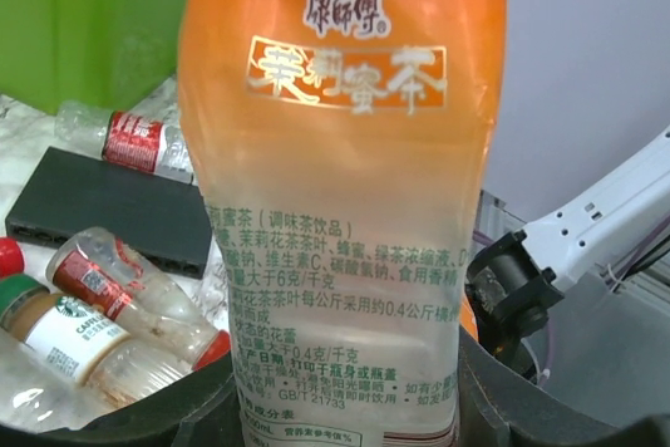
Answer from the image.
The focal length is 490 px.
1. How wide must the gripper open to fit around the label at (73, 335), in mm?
49 mm
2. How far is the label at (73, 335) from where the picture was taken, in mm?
330 mm
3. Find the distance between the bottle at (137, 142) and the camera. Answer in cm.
46.9 cm
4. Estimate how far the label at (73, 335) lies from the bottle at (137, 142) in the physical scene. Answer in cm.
21.8 cm
